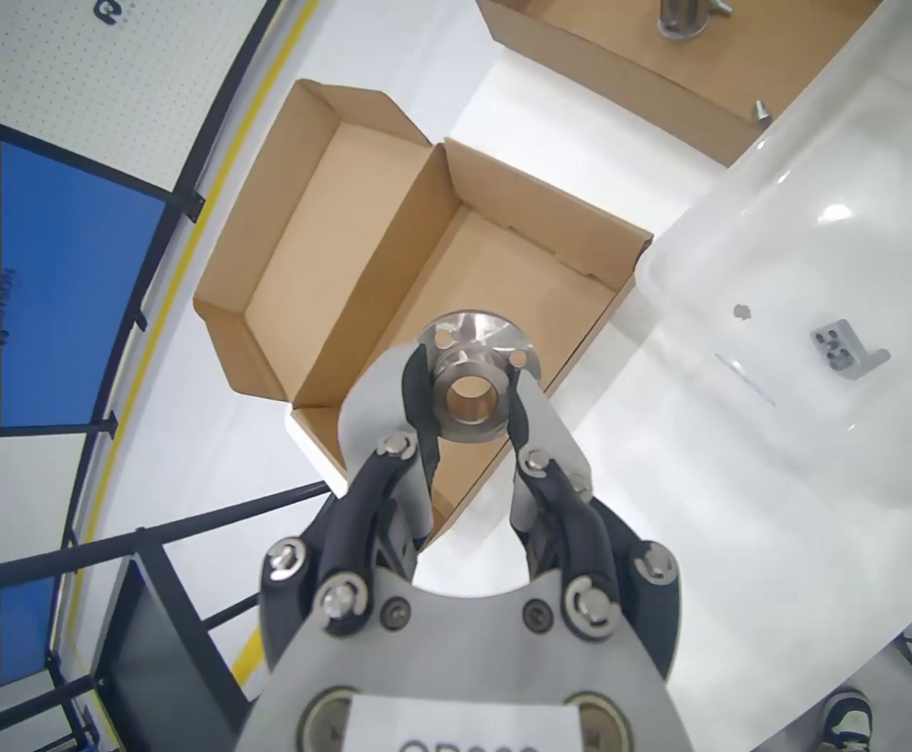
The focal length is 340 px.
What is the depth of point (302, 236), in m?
0.41
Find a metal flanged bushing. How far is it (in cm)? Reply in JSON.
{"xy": [473, 348], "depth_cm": 13.4}
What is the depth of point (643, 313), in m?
0.28
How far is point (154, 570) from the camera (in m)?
0.36
